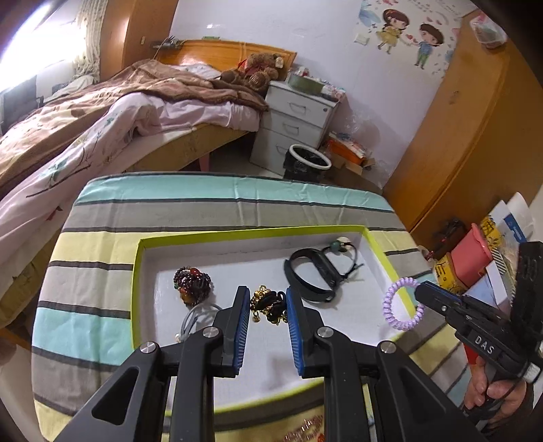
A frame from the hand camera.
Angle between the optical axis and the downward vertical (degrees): 48
